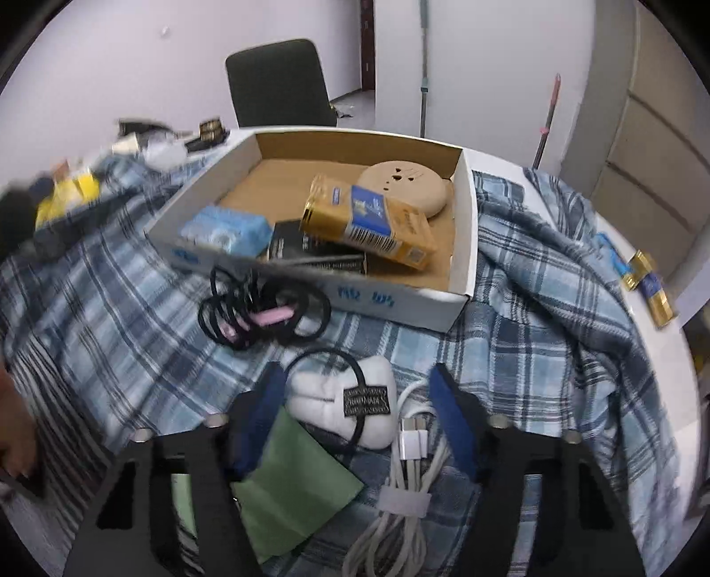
Q: What depth does the camera see the black box near (x=310, y=250) at (inches)?
A: 6.8
Q: What depth does the camera see the spot at pixel (x=246, y=343) at (inches)?
A: 6.0
Q: What depth does the camera see the gold packet near (x=368, y=221) at (inches)?
A: 6.1
